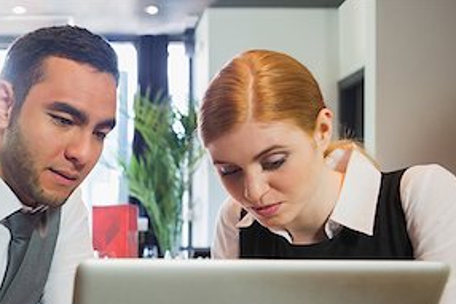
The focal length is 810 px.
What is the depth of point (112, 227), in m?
1.569
